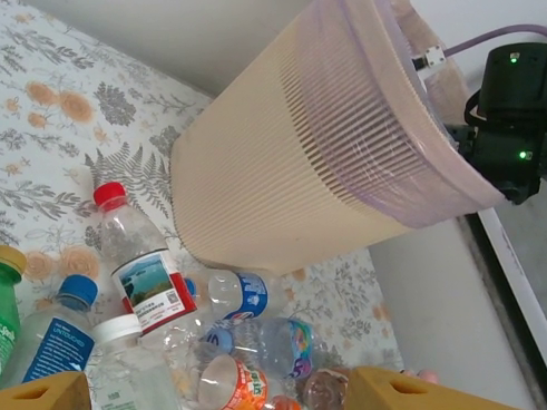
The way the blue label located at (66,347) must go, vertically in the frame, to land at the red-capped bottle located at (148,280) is up.
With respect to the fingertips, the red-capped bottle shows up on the left side of the frame.
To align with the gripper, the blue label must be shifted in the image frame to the right.
